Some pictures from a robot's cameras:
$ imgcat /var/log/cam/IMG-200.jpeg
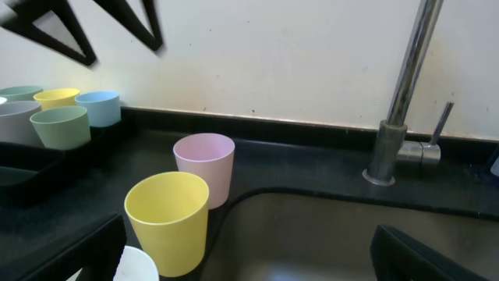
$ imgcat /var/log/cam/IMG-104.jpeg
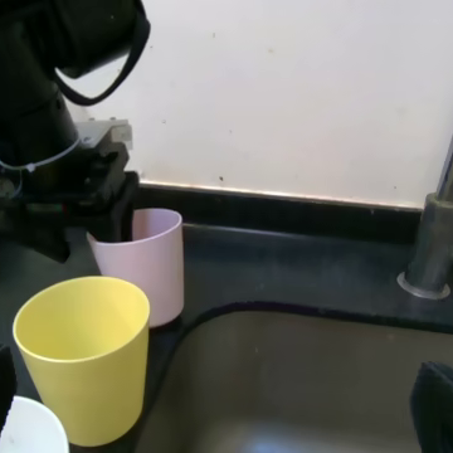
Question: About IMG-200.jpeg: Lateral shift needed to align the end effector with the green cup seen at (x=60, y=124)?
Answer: Left: 0.292 m

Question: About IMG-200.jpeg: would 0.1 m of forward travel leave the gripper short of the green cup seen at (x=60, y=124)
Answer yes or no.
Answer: Yes

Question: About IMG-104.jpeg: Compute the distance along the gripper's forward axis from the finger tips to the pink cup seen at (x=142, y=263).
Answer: 0.185 m

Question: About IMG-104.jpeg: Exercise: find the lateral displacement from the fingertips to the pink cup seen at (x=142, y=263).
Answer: Left: 0.056 m

